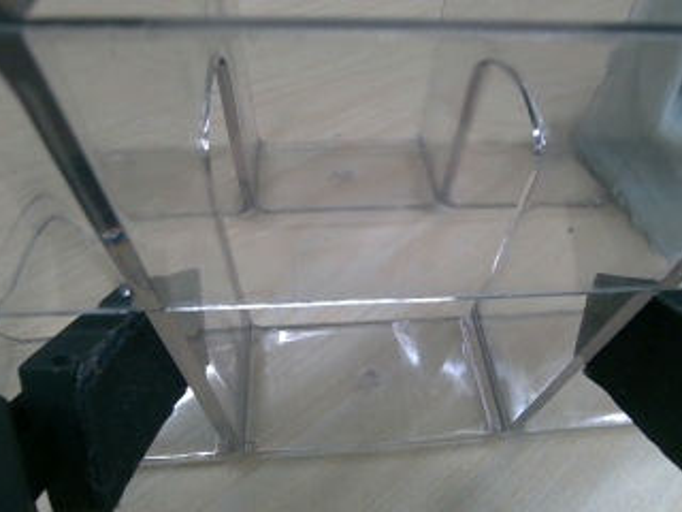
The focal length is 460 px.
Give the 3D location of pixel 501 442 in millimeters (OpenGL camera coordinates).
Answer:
(49, -57, -140)

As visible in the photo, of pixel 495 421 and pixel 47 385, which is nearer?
pixel 47 385

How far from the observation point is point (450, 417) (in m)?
0.14

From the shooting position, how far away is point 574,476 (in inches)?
5.28

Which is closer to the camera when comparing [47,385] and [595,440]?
[47,385]

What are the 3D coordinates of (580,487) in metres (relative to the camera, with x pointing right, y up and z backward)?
(0.070, -0.067, -0.132)

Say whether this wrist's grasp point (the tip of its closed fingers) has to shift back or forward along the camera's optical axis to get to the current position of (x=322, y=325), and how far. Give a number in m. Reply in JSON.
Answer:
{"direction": "forward", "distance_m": 0.053}

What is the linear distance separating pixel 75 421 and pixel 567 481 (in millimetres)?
131

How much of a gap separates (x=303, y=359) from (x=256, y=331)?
2.0 cm

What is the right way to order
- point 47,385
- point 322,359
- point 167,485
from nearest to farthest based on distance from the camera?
point 47,385 < point 167,485 < point 322,359

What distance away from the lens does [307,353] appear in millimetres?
159

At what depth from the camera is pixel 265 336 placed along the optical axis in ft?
0.54

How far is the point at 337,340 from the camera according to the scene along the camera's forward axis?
0.533 ft

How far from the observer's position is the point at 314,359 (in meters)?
0.16

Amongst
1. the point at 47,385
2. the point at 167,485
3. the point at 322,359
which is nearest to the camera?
the point at 47,385

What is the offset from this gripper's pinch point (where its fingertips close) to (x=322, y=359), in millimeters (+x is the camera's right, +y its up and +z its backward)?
(-18, -28, -44)

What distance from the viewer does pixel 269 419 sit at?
144 millimetres

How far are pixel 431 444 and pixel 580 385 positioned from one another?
55mm

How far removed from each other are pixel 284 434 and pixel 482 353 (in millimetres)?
72

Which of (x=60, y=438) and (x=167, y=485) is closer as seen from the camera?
(x=60, y=438)

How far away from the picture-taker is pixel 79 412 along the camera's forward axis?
0.209 ft

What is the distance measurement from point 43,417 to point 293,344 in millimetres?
100

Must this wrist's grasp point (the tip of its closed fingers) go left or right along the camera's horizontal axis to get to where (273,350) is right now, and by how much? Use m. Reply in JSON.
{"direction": "left", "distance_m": 0.035}

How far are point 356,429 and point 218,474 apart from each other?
1.67 inches

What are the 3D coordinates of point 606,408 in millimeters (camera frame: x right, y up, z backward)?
(86, -49, -147)

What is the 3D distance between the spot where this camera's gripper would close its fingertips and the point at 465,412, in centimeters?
6.0

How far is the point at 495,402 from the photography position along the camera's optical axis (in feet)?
0.49
